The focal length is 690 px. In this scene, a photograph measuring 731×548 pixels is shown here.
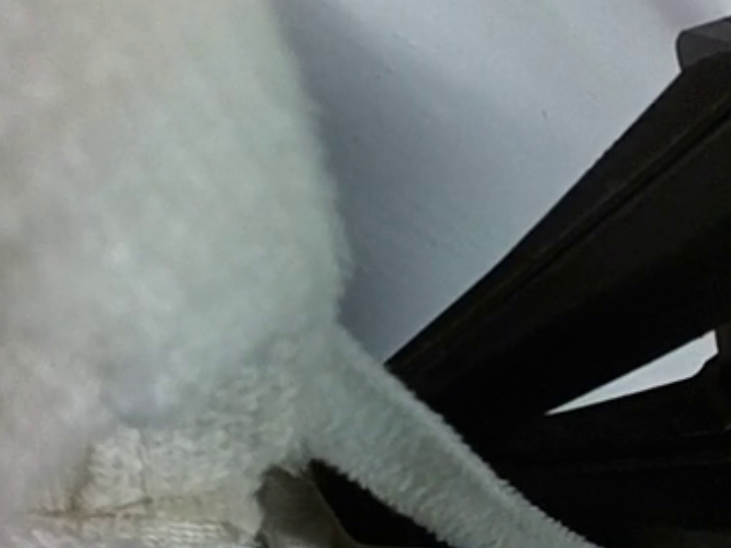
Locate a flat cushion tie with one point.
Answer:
[470,486]

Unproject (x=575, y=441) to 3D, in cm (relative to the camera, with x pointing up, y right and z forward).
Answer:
(-2.4, 2.9, 9.2)

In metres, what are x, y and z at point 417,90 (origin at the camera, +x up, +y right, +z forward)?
(0.040, 0.011, 0.148)

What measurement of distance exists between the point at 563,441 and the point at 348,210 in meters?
0.06

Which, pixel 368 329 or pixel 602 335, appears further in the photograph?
pixel 368 329

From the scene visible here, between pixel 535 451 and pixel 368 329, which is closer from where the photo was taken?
pixel 535 451

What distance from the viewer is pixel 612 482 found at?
0.277 feet

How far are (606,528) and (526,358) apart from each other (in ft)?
0.09

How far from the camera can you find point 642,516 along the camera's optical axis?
79 mm

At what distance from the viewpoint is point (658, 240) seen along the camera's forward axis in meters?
0.06

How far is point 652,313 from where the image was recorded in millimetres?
63

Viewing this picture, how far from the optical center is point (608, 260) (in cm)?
6.7

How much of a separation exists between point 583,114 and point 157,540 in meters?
0.15

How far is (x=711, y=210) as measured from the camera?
5.9cm

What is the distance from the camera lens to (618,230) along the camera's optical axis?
6.8cm

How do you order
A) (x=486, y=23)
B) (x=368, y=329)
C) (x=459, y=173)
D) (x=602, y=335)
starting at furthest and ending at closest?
(x=486, y=23) → (x=459, y=173) → (x=368, y=329) → (x=602, y=335)

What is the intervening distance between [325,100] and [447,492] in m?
0.08

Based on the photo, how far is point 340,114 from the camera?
0.13m
